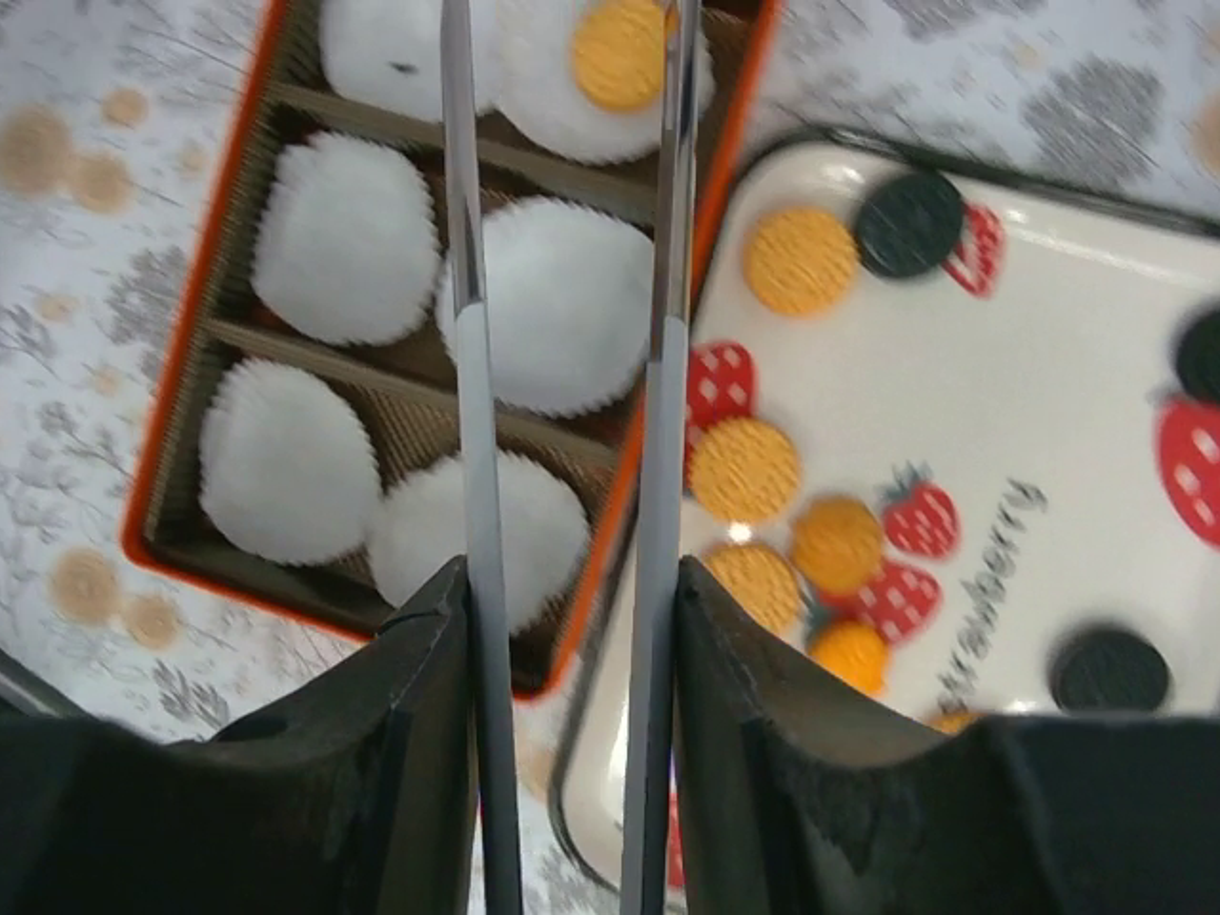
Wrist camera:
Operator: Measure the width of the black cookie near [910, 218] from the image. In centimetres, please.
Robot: Roughly 4.6 cm.
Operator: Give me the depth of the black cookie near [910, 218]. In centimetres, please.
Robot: Roughly 34.7 cm.
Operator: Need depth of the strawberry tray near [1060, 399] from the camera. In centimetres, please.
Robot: Roughly 35.7 cm.
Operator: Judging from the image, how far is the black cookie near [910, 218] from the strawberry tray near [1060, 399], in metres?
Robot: Roughly 0.103 m.
